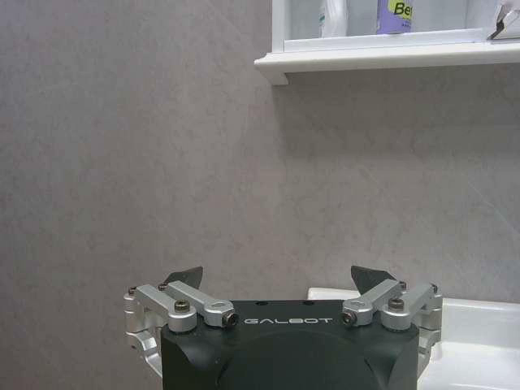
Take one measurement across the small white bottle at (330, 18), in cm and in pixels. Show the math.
True size ≈ 4.3 cm
Edge pixels: (319, 18), (347, 18)
Size in the image = 347 − 319 = 28 px
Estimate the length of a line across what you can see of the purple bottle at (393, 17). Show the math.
True size ≈ 4.7 cm
Edge pixels: (378, 17), (411, 17)
Size in the image = 411 − 378 = 33 px
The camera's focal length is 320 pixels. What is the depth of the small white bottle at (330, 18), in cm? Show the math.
Depth = focal length × true size ÷ size in the image = 320 × 4.3 ÷ 28 = 49.1 cm
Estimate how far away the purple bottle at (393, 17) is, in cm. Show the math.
Depth = focal length × true size ÷ size in the image = 320 × 4.7 ÷ 33 = 45.6 cm
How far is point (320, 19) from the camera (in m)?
0.51
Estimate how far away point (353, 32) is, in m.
0.52
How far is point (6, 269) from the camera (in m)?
0.68
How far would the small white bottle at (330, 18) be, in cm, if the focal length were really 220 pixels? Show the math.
Depth = focal length × true size ÷ size in the image = 220 × 4.3 ÷ 28 = 33.8 cm
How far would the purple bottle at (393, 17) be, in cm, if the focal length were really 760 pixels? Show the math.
Depth = focal length × true size ÷ size in the image = 760 × 4.7 ÷ 33 = 108.2 cm
